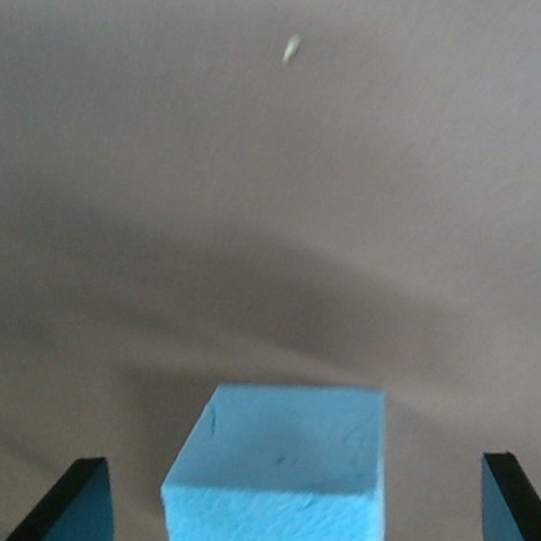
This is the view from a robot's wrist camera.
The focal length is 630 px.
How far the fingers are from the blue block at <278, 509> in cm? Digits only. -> 1.2
